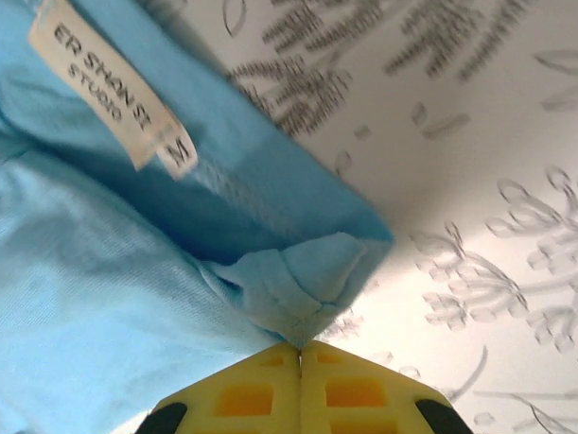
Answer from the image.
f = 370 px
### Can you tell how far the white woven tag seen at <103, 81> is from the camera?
90mm

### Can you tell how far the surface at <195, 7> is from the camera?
79mm

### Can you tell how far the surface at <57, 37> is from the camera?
88mm

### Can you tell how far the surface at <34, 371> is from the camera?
157mm

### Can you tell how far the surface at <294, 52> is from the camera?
78mm

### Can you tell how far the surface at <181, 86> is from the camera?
87mm

